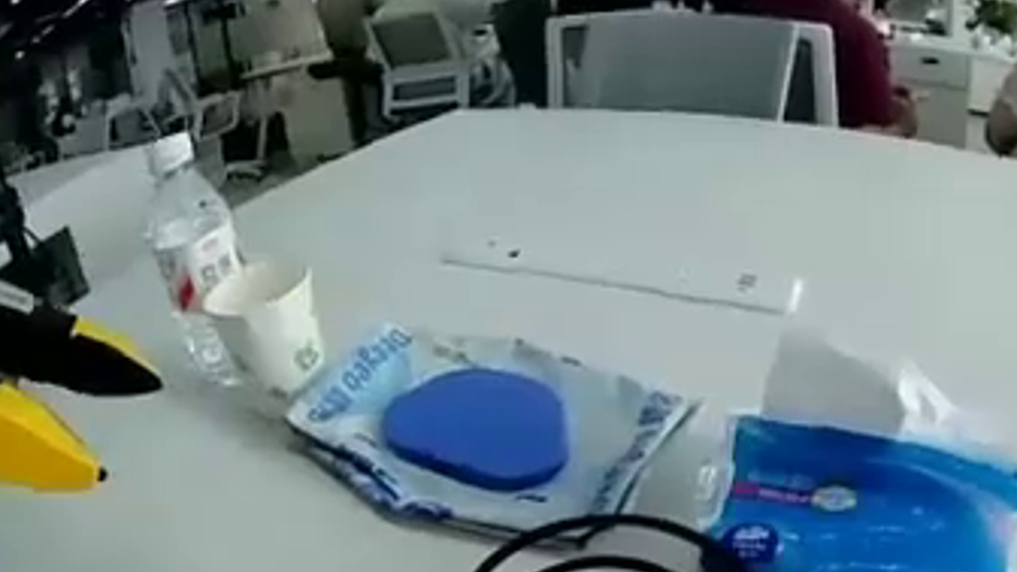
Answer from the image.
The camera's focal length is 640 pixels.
Query: How far away from the viewer does the blue tissue pack located at column 897, row 528 sit?
Result: Its depth is about 232 mm.
Query: Let's figure out how wide the blue disc is.
Result: My estimate is 101 mm.
Query: Checking: how far is the blue disc from my camera right now?
Result: The camera is 336 mm from the blue disc.
